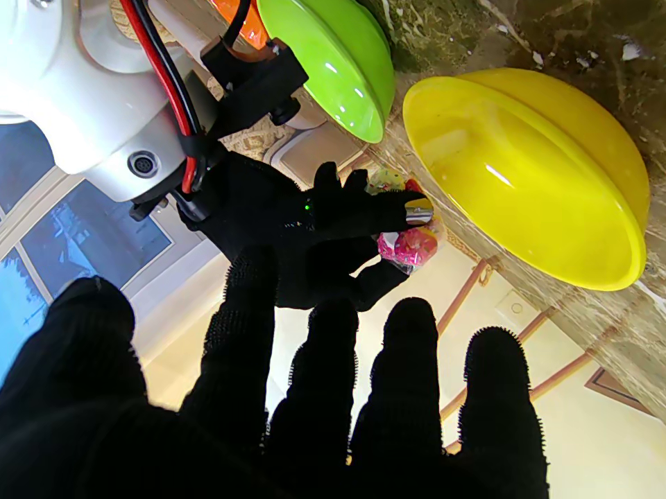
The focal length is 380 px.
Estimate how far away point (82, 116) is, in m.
0.149
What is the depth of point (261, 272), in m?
0.111
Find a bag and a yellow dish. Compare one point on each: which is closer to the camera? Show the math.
Bag: at (416, 247), depth: about 20.0 cm
Yellow dish: at (531, 174), depth: about 23.0 cm
Comparison: 20.0 < 23.0
Answer: bag
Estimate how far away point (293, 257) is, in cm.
20.3
